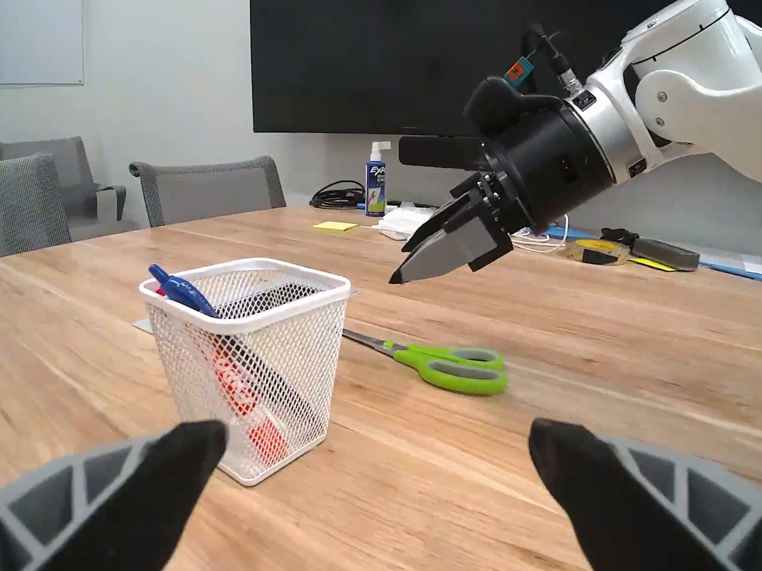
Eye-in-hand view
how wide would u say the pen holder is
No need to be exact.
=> 11 cm
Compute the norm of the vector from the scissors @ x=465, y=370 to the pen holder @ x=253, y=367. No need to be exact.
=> 21 cm
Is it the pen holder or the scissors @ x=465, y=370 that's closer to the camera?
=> The pen holder
